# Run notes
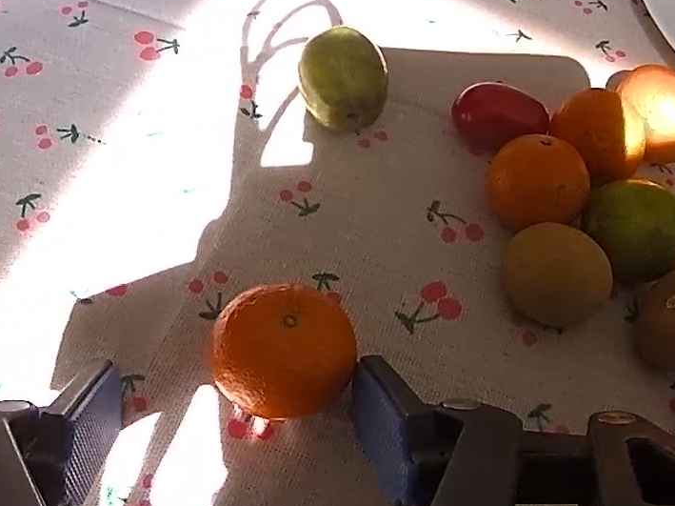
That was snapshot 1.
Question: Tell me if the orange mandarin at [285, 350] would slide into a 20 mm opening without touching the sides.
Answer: no

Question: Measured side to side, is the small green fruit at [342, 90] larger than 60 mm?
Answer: no

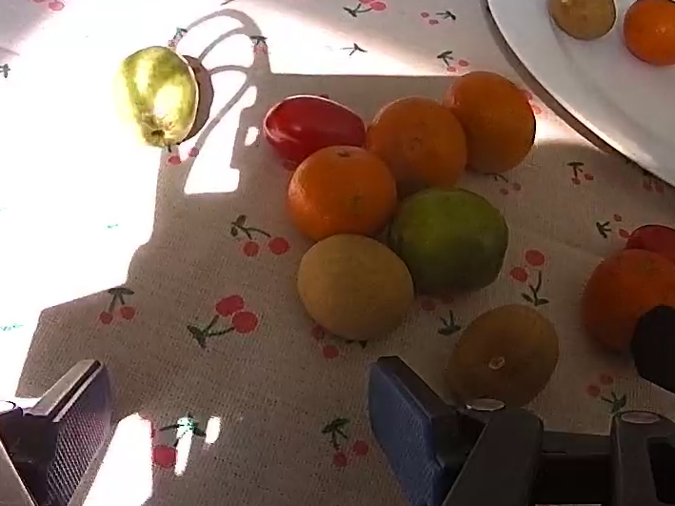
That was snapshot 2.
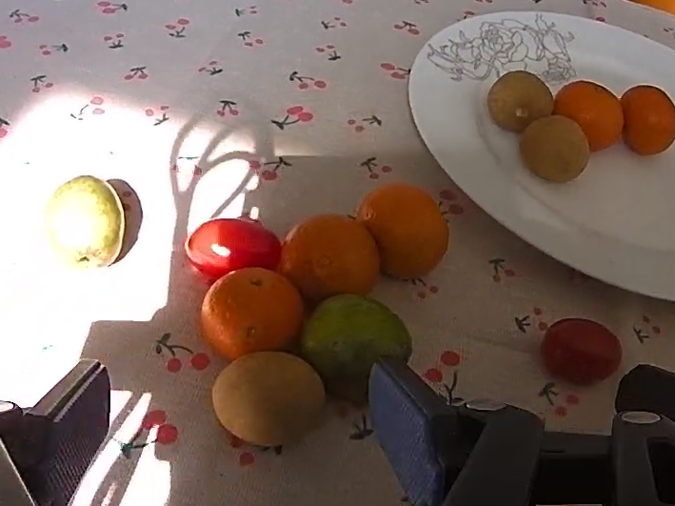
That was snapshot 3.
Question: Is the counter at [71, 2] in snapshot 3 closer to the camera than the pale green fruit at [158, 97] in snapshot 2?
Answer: no

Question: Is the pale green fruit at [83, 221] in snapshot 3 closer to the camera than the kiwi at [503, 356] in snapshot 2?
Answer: no

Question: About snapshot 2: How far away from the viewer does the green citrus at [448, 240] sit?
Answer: 183 mm

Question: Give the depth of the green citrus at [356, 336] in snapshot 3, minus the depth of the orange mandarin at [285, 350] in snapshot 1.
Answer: 45 mm

